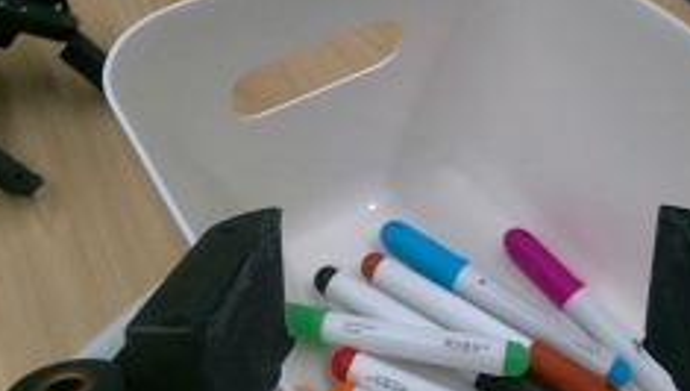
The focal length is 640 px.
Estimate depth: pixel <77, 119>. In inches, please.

15.6

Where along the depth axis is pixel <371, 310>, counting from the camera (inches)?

11.6

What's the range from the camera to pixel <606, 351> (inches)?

10.9

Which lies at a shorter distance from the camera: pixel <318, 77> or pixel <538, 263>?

pixel <538, 263>

